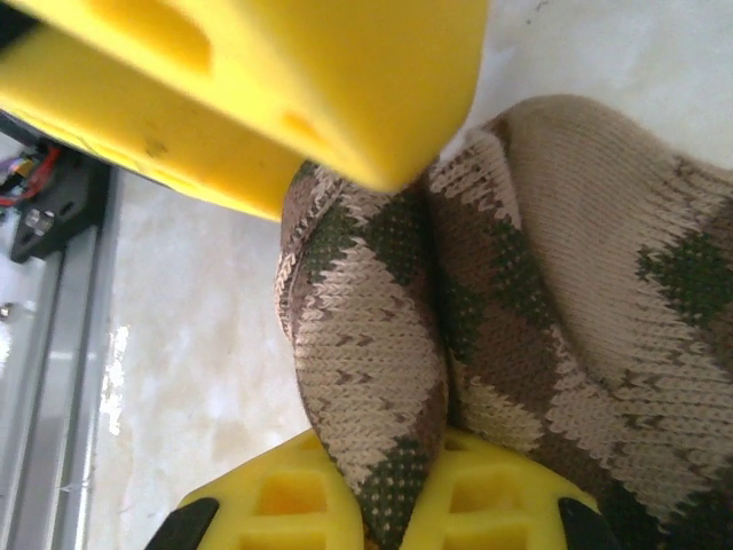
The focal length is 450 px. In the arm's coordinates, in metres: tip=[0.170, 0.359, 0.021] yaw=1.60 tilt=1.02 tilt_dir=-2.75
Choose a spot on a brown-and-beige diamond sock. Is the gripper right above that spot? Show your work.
Brown-and-beige diamond sock: at (545, 280)
Where the gripper would land: (398, 455)
Error right in the picture ≈ 0.041 m
Error up in the picture ≈ 0.026 m
Picture right, in the arm's axes = (cos(yaw), sin(yaw)) = (cos(1.60), sin(1.60)) = (-0.029, 1.000)
Picture up, in the arm's axes = (-sin(yaw), cos(yaw)) = (-1.000, -0.029)
Move = error right × picture right + error up × picture up = 0.041 × (-0.029, 1.000) + 0.026 × (-1.000, -0.029) = (-0.027, 0.040) m
New position = tip + move = (0.170, 0.359) + (-0.027, 0.040) = (0.143, 0.399) m
Distance to move = √((-0.027)² + 0.040²) = 0.048 m
Lined up (within 0.02 m)? 0.048 ≥ 0.02, so no
